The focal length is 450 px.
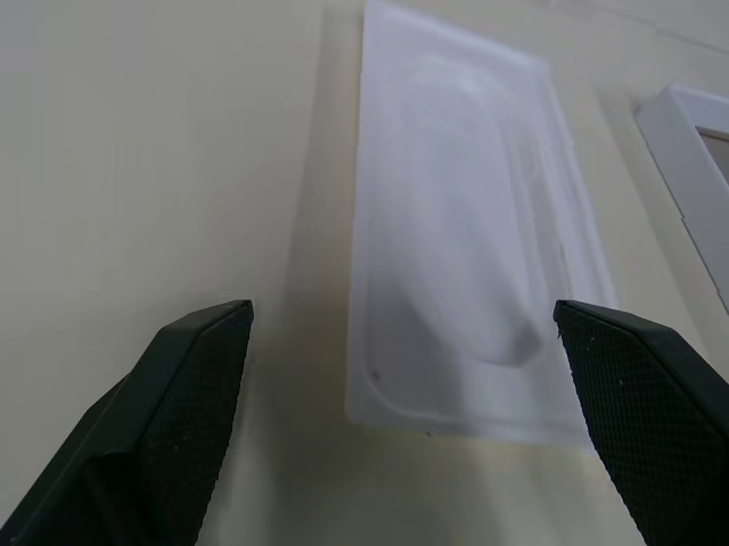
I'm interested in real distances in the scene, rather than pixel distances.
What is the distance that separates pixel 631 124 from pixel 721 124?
6.0 centimetres

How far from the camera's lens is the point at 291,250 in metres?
0.12

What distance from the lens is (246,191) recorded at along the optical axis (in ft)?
0.43

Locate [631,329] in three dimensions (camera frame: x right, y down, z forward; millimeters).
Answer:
(46, 9, 76)

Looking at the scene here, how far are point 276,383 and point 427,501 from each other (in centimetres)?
4.4

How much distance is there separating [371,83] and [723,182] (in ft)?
0.50

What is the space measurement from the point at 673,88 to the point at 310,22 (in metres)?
0.17

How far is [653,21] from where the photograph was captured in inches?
11.20

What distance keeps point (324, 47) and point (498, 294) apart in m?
0.12

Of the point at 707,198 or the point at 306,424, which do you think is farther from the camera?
the point at 707,198

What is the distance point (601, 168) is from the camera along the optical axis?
0.19m

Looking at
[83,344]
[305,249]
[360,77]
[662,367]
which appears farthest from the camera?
[360,77]

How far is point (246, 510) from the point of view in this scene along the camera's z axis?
0.09 meters

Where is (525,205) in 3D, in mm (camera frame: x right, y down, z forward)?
(59, -26, 163)

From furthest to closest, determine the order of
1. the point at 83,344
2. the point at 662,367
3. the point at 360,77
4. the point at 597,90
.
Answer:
the point at 597,90, the point at 360,77, the point at 83,344, the point at 662,367

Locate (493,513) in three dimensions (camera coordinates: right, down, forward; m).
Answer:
(0.031, 0.057, 0.106)

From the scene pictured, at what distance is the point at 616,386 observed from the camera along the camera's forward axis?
3.08 inches

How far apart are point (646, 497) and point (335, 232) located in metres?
0.09

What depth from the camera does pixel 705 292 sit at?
17.2cm

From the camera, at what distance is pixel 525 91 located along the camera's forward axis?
0.20 m

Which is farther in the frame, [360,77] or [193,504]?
[360,77]

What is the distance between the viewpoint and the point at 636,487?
0.07 m

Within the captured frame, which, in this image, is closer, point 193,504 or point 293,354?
point 193,504
